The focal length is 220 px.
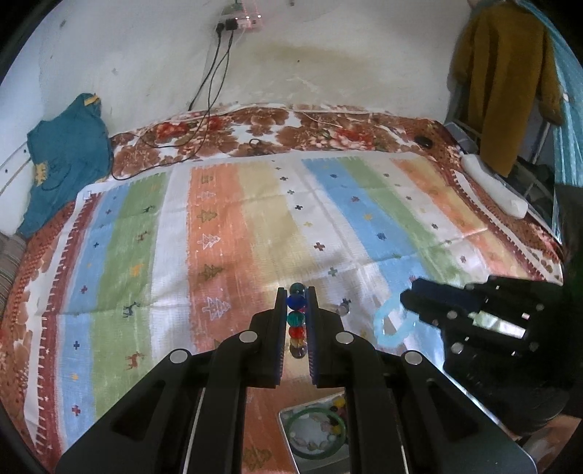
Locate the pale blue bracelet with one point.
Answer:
(394,325)

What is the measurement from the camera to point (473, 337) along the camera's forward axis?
0.278 feet

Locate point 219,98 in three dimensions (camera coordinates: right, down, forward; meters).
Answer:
(-0.301, -0.564, 0.721)

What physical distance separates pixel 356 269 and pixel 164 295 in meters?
0.319

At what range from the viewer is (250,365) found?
69 mm

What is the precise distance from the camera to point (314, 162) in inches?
24.84

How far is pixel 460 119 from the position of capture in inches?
34.94

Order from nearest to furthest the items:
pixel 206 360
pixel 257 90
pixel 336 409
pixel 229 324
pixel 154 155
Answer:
pixel 206 360 → pixel 336 409 → pixel 229 324 → pixel 154 155 → pixel 257 90

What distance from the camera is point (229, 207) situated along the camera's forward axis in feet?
1.489

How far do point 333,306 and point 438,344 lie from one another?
19.0 cm

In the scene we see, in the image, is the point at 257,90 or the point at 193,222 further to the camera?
the point at 257,90

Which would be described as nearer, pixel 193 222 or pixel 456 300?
pixel 456 300

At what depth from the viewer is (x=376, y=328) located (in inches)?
11.85

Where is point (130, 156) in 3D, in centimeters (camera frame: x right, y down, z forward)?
(-55.8, -28.4, 56.6)

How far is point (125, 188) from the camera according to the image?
474 millimetres

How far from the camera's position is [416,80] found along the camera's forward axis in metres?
0.794

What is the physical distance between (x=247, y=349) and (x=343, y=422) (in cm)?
23.7

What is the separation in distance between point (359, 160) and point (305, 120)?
280 millimetres

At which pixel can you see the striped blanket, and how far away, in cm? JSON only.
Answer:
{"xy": [255, 226], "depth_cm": 42.4}
